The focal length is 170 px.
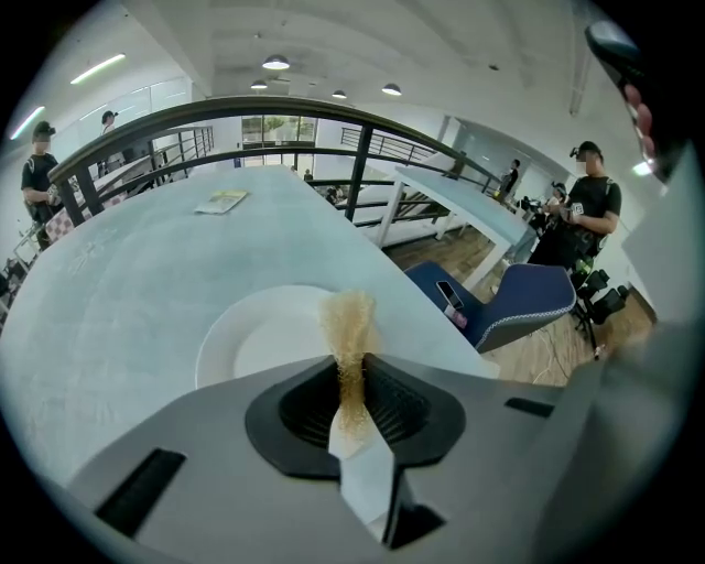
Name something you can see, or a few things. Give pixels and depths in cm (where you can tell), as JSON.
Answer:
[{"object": "plate", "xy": [248, 342], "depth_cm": 12.2}, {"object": "scrubber", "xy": [348, 321]}]

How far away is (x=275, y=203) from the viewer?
29.3cm

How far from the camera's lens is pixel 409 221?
1.770 meters

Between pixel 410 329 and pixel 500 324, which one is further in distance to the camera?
pixel 500 324

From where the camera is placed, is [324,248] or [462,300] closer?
[324,248]

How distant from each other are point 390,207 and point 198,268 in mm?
1115

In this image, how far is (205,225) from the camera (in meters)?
0.216

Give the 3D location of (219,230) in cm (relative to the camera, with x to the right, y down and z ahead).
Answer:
(-20.0, -7.1, 21.3)

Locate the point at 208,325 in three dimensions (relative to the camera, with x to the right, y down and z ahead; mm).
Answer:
(-130, 45, 123)

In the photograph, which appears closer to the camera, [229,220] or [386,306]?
[386,306]

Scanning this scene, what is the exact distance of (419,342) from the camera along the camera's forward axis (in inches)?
6.01

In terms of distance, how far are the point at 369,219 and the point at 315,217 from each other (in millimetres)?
1158

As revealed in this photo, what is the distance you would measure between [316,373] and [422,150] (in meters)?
5.977

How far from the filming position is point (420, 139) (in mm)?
901

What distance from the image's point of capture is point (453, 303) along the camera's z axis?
2.076ft

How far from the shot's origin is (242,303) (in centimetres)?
13.5

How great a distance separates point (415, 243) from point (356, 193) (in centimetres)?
100.1

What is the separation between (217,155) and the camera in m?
0.480
